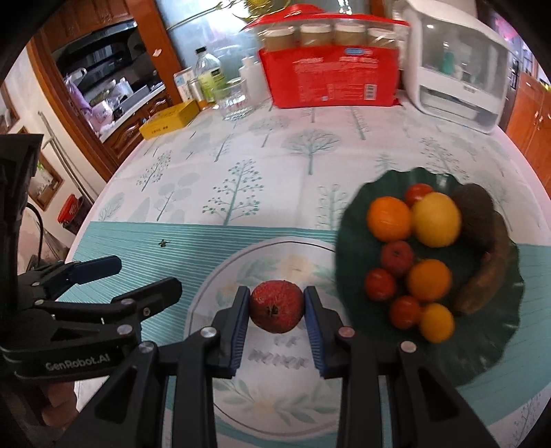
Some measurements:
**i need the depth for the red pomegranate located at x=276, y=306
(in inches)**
About 4.1 in.

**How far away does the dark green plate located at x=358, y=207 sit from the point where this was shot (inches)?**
About 8.0 in from the camera.

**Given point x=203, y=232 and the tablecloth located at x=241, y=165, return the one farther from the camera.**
The tablecloth located at x=241, y=165 is more distant.

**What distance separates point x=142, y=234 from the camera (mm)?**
I'd say 283 mm.

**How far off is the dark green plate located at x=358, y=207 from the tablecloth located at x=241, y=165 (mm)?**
The distance is about 197 mm.

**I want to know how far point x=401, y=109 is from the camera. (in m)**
Somewhere near 0.344 m.

